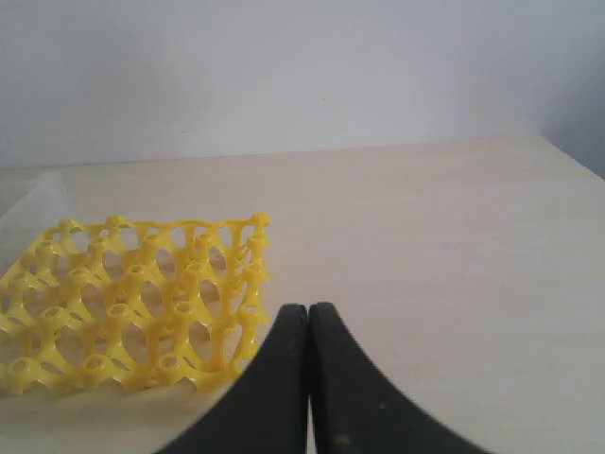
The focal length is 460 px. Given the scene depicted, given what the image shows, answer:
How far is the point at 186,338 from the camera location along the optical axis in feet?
1.142

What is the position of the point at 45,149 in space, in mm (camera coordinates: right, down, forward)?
(-374, -86, 689)

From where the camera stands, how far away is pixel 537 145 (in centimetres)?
70.7

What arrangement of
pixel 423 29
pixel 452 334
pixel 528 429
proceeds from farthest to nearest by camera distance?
pixel 423 29
pixel 452 334
pixel 528 429

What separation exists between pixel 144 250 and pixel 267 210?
6.82 inches

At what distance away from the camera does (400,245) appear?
0.486m

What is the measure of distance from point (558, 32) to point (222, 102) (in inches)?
18.63

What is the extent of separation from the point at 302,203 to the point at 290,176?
3.19 inches

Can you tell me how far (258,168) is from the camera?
664mm

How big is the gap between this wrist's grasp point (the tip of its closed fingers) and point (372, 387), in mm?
43

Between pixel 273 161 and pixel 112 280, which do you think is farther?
pixel 273 161

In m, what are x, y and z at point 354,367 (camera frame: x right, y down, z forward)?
(0.010, 0.029, 0.085)

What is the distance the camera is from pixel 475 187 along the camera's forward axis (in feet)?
1.948

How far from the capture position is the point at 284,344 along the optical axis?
0.094 meters

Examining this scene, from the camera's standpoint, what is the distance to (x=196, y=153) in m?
0.708

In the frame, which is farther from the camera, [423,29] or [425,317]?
[423,29]

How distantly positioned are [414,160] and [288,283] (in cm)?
32.7

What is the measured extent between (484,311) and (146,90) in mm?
519

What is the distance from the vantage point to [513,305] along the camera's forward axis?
0.404m

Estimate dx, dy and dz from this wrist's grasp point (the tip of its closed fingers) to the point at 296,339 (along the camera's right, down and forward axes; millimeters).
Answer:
(-3, -7, -24)

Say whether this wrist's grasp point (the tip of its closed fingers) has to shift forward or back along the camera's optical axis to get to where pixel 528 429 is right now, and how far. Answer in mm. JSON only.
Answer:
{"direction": "forward", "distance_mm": 183}

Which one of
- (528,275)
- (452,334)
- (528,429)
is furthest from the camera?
(528,275)

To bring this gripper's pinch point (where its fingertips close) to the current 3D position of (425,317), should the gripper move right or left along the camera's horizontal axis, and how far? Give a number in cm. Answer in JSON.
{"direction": "right", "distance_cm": 10.3}

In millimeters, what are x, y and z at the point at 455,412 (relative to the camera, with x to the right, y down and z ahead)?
(103, 137, 315)

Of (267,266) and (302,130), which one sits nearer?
(267,266)

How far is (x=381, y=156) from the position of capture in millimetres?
689

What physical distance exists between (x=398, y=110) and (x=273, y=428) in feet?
2.176
